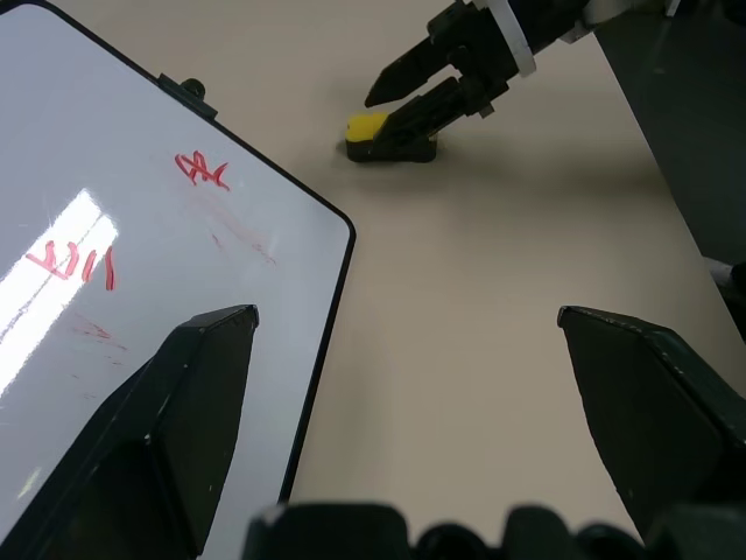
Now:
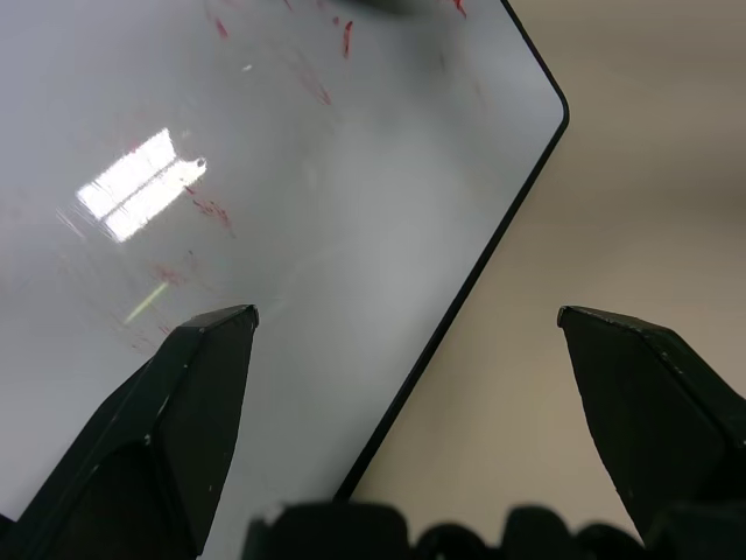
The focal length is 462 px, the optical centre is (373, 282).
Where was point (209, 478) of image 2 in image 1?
on the gripper
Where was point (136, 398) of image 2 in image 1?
on the gripper
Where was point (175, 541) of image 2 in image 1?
on the gripper
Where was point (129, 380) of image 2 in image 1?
on the gripper
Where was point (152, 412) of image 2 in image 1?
on the gripper
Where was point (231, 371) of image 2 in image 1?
on the gripper
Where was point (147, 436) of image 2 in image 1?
on the gripper
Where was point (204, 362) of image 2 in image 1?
on the gripper
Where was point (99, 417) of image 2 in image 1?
on the gripper
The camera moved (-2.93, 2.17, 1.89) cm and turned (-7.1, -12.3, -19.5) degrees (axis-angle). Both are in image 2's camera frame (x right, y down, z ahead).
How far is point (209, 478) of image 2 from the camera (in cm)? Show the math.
Same point in image 1: it moves with the camera, so can't triangulate
Depth ≈ 7.3 cm
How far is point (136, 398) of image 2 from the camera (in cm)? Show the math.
Same point in image 1: it moves with the camera, so can't triangulate
Depth ≈ 6.3 cm
